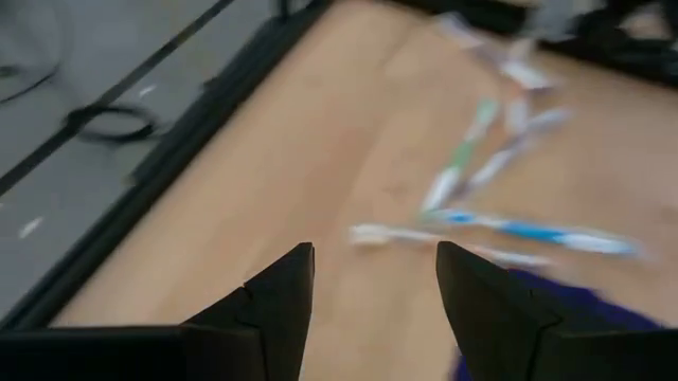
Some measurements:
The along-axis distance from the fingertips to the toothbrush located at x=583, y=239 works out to 19.1cm.
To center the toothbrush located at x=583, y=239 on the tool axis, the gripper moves 21.7cm right and 9.5cm down.
